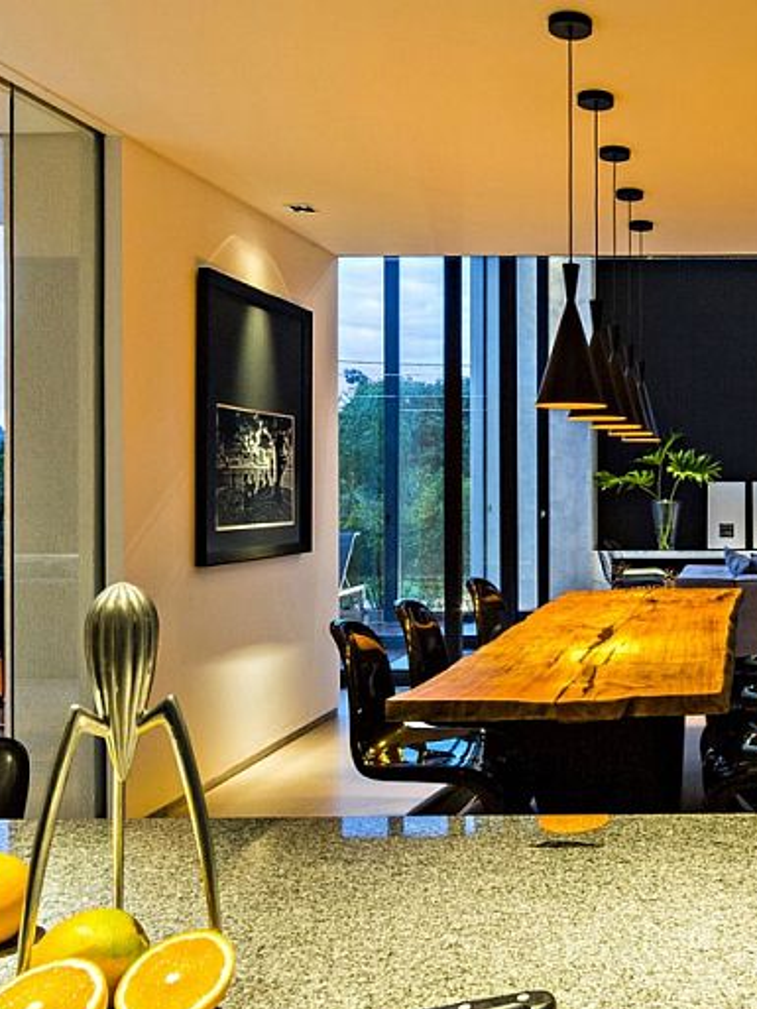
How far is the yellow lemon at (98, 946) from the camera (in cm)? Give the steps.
Edge pixels: (30, 957), (149, 942)
Physical size ≈ 9.0 cm
Size in the image = sqrt((149 - 30)^2 + (957 - 942)^2) = 120 px
Focal length ≈ 1280 px
Depth = focal length * physical size / size in the image = 1280 * 9.0 / 120 = 96.0 cm
